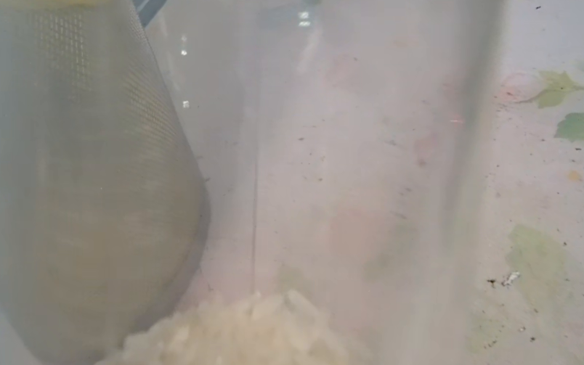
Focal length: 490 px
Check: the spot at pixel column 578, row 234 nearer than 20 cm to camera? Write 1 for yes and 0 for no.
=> 0
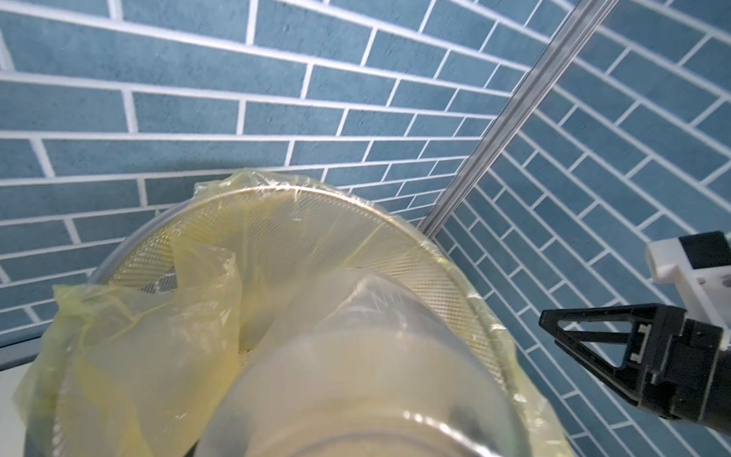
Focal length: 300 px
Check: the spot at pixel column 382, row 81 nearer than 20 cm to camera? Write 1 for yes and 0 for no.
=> 0
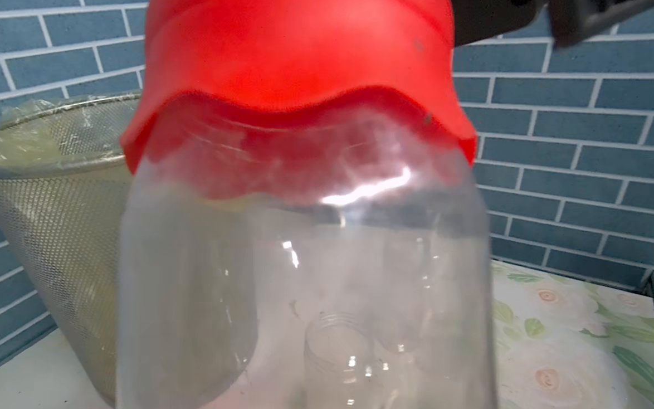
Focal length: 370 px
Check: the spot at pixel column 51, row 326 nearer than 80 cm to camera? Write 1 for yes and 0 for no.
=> 1
